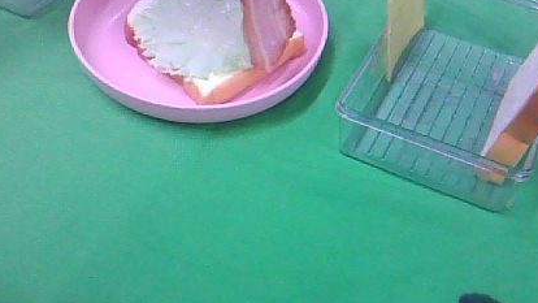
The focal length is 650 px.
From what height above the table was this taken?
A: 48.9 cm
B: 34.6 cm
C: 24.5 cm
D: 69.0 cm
B
